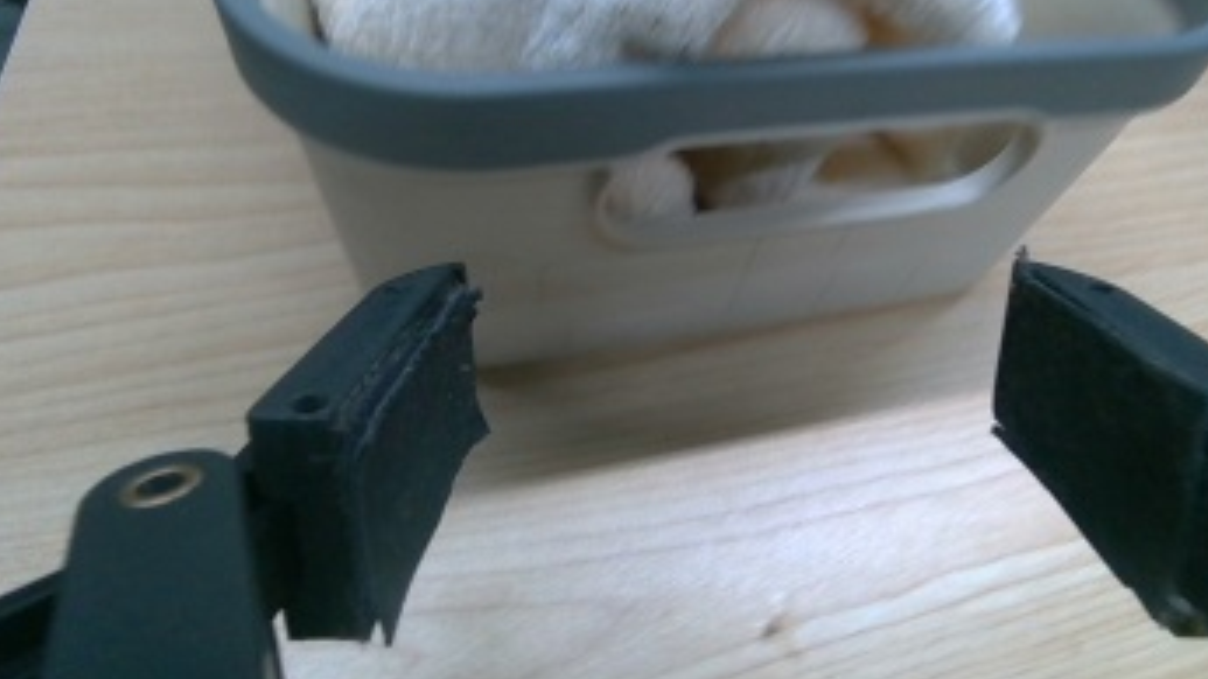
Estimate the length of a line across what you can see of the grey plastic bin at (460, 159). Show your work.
Actual size ≈ 16.0 cm
Opposite edges: (267, 103), (1164, 103)
Apparent size = 1164 - 267 = 897 px
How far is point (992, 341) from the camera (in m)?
0.205
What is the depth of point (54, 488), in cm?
14.9
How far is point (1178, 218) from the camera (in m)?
0.248
